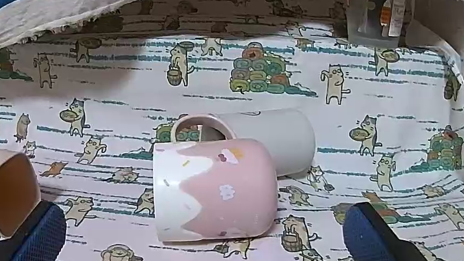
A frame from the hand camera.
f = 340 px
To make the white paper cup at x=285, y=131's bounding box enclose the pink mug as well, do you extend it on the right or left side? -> left
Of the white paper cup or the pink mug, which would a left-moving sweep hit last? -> the pink mug
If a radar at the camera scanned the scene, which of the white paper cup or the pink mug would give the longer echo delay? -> the white paper cup
